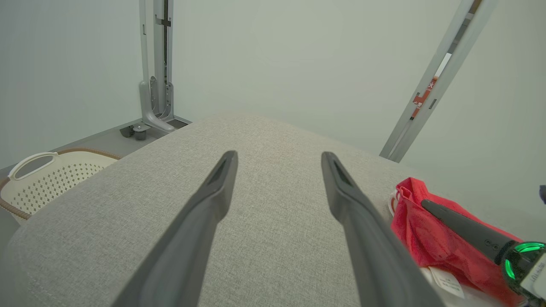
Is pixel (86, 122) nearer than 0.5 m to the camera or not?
no
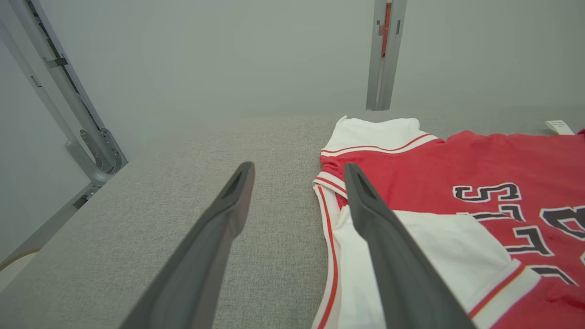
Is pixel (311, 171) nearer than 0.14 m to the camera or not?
no
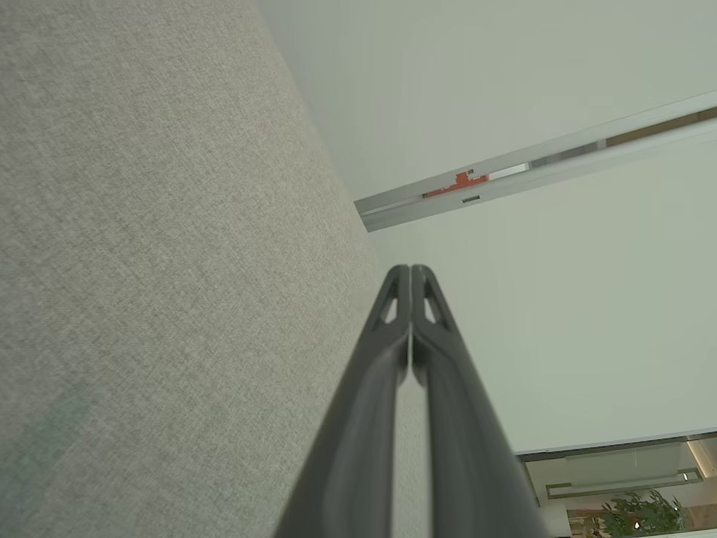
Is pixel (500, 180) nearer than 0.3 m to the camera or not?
no
